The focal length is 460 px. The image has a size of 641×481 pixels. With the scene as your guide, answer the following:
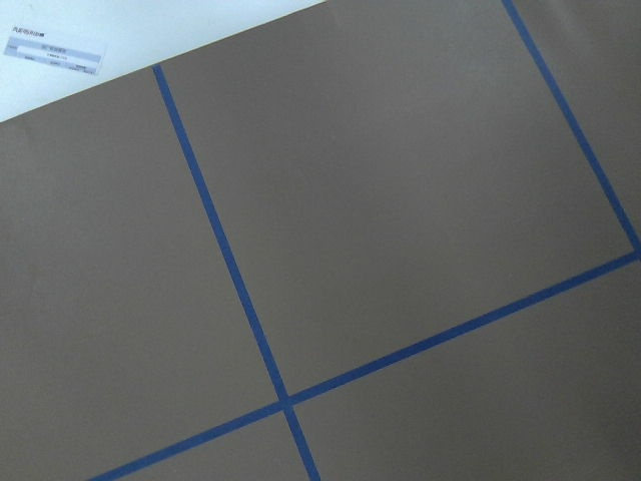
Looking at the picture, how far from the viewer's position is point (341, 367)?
475 mm

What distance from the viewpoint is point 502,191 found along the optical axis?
501 mm

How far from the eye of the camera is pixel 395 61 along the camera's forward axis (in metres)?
0.525

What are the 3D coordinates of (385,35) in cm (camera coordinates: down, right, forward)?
(-23.6, 7.4, 53.0)

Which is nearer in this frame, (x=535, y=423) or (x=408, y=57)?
(x=535, y=423)

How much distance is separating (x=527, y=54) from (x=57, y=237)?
21.89 inches

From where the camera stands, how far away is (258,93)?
0.519 m

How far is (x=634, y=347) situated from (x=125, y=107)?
1.965 feet

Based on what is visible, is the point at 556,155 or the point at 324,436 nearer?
the point at 324,436

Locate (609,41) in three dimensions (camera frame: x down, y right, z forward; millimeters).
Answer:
(-229, 329, 526)

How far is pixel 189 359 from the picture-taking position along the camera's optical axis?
477 millimetres

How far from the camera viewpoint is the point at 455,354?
476mm

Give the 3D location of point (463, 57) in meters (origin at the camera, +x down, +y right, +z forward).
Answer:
(-0.209, 0.161, 0.525)

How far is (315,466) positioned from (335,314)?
151 millimetres

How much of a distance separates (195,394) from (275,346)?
0.094 m

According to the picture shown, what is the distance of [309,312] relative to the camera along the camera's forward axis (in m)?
0.483

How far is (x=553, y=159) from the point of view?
505 mm

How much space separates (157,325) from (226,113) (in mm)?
240

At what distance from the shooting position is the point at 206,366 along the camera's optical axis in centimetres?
47.6

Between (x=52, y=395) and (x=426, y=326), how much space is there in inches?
15.30

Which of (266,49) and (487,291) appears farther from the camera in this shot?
(266,49)
